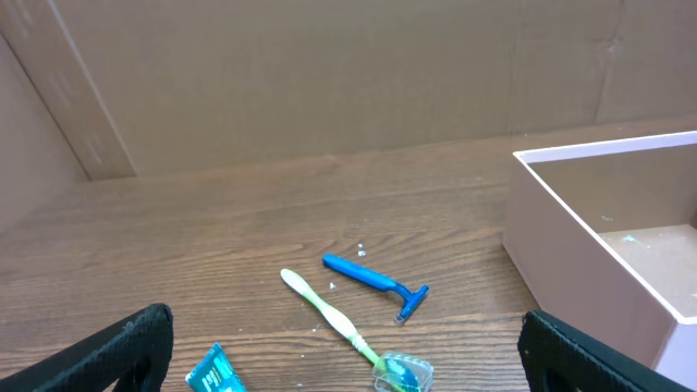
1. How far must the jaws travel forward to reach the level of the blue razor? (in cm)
21.3
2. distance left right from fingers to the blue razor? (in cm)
0.8 to the left
